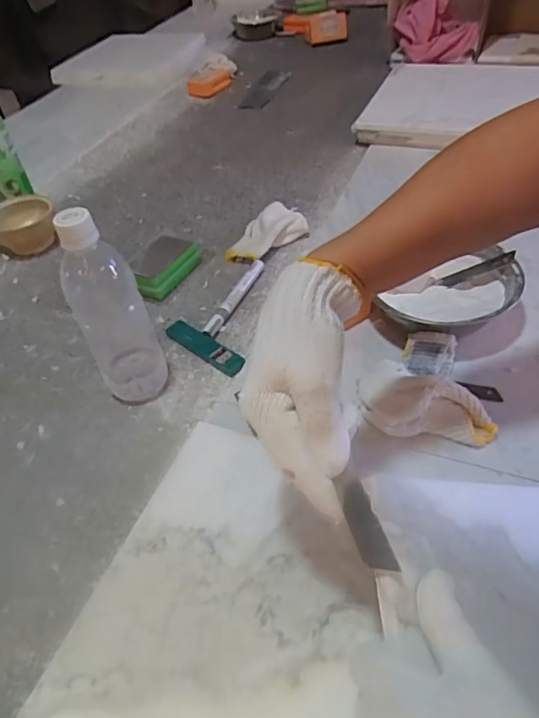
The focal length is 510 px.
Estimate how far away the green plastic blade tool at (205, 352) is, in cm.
57.6
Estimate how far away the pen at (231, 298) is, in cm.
62.9
